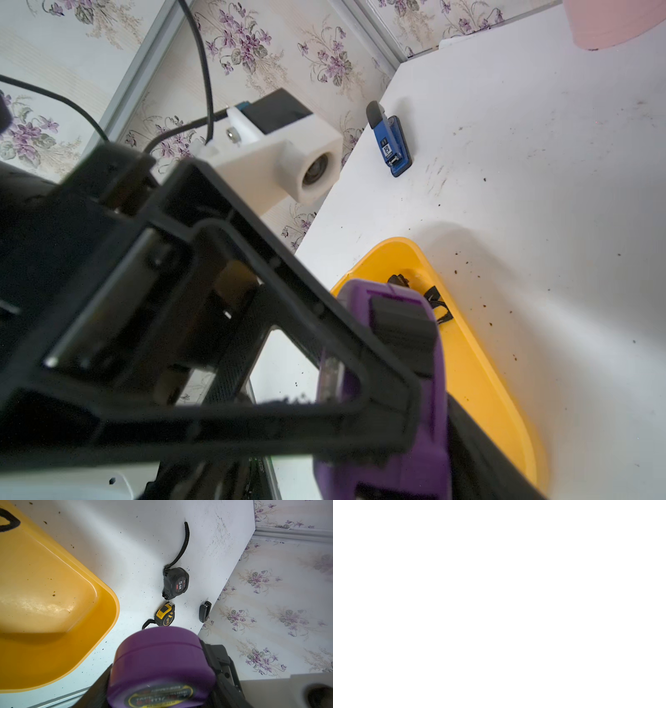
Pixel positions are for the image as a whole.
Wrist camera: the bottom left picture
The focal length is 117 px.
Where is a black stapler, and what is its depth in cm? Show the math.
Location: (204, 611)
Edges: (201, 622), (206, 601)
Apparent span = √((206 - 201)² + (622 - 601)²) = 22 px
Physical span ≈ 10.3 cm
Distance = focal length · physical span / apparent span = 117 · 10.3 / 22 = 54.8 cm
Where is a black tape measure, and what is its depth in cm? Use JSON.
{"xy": [177, 583], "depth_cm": 29.3}
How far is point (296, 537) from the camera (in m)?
0.526
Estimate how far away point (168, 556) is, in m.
0.290
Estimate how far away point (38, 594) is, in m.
0.164
